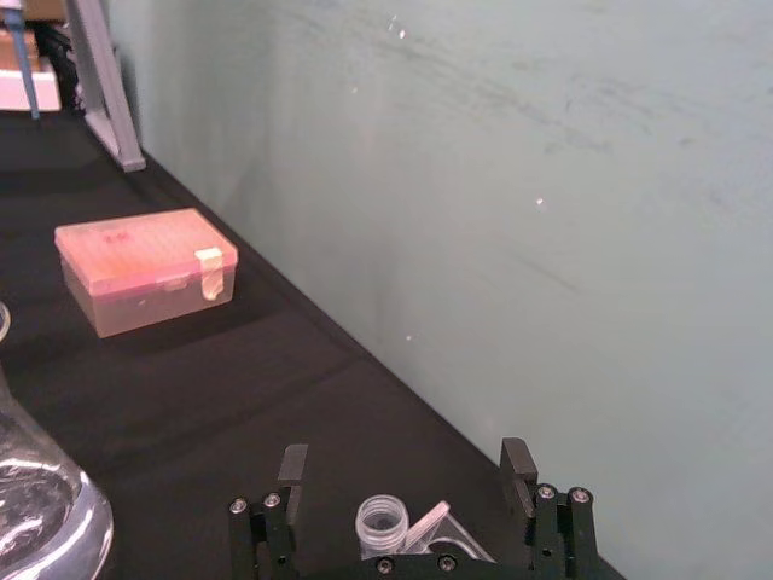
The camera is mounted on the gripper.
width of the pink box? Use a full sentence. Width-wise, the pink box comes in at 130 millimeters.
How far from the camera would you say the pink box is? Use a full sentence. By my estimate, the pink box is 355 millimeters from the camera.
